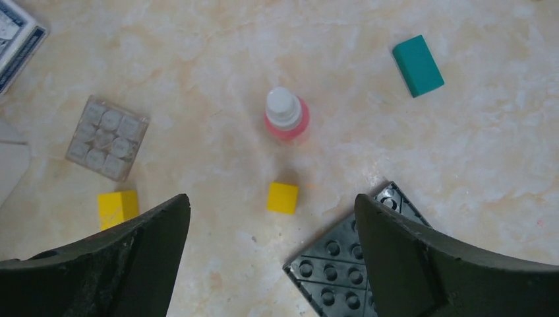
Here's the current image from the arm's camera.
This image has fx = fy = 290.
<question>Please say distance from gripper finger tip until the yellow block seen at x=117, y=203.</question>
<answer>7.4 inches</answer>
